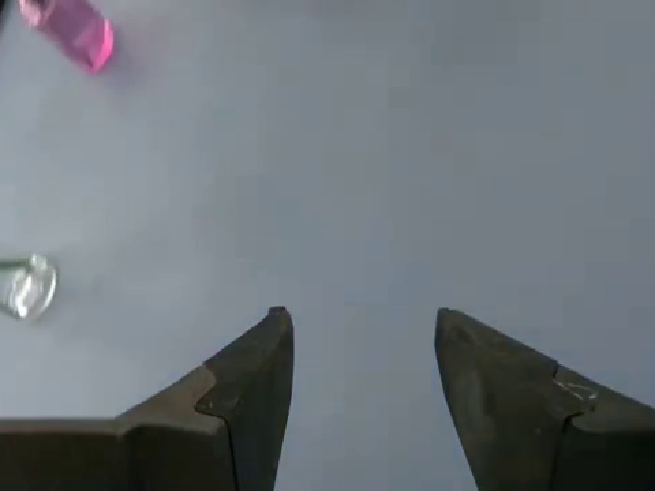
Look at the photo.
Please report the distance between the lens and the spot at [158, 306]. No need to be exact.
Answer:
34 cm
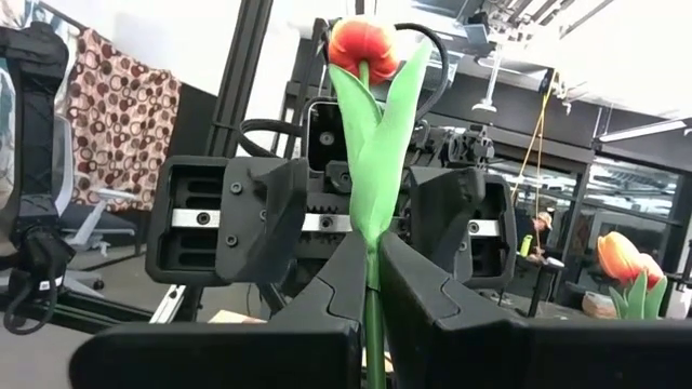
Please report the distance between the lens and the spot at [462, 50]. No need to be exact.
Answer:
348 cm
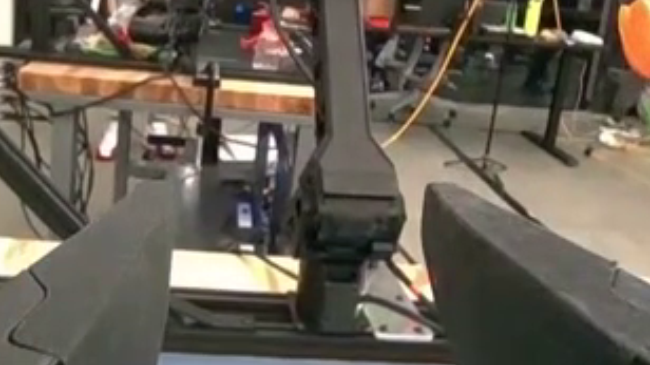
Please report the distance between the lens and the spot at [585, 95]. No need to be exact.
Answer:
505 cm
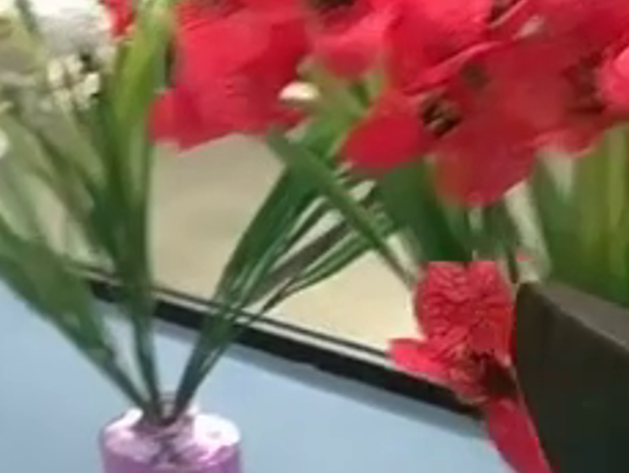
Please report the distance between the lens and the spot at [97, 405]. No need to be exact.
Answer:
57 cm
